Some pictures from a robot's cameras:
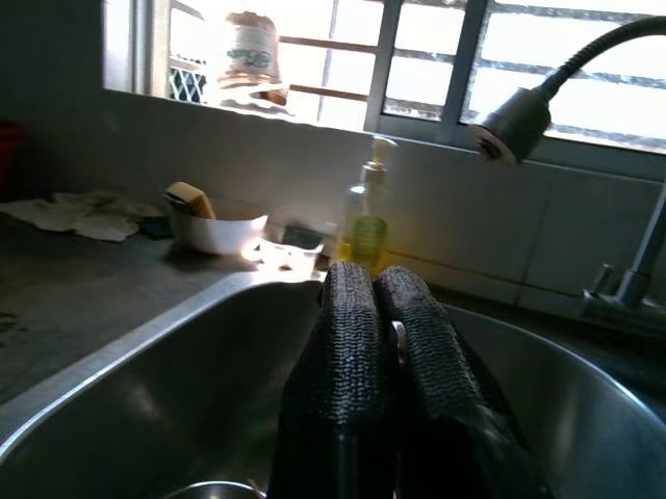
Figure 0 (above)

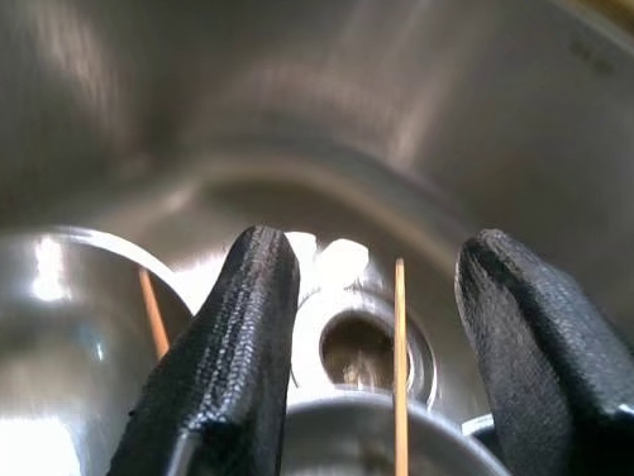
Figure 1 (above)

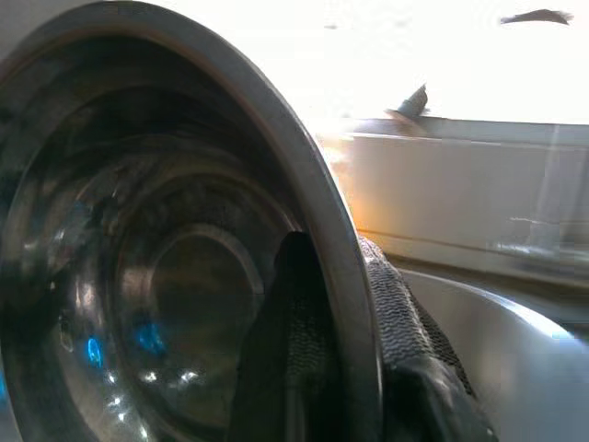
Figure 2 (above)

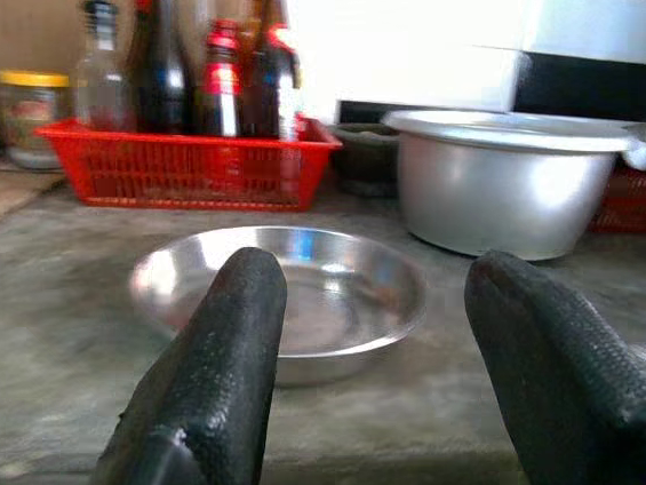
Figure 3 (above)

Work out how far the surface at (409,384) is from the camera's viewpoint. The depth is 10.3 in.
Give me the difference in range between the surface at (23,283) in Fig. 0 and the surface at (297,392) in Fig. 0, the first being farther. 14.1 in.
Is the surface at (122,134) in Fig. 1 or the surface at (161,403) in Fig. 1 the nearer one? That's the surface at (161,403) in Fig. 1.
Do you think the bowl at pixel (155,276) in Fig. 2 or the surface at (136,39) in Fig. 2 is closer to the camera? Going with the surface at (136,39) in Fig. 2.
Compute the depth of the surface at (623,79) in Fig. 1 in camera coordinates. Maybe 11.4 in.
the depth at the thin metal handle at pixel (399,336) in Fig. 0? I'd say 2.7 in.
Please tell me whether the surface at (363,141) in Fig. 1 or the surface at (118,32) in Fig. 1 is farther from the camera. The surface at (363,141) in Fig. 1 is farther.
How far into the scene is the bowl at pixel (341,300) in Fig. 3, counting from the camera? Close to 12.9 in.
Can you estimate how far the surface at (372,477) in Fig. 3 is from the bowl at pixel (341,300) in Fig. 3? Around 5.1 in, point to point.
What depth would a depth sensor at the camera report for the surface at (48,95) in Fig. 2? I'd say 4.1 in.
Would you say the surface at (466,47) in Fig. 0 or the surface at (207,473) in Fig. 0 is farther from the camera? I think the surface at (466,47) in Fig. 0.
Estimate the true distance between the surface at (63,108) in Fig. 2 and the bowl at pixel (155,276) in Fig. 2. Best guess: 2.6 in.
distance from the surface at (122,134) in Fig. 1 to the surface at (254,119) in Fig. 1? I'd say 3.7 in.
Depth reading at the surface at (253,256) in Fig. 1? Roughly 3.4 in.
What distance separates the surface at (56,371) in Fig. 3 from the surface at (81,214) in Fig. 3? 10.6 in
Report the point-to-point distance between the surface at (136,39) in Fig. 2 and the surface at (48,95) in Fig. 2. Approximately 2.0 in.
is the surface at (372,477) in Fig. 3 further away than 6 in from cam yep
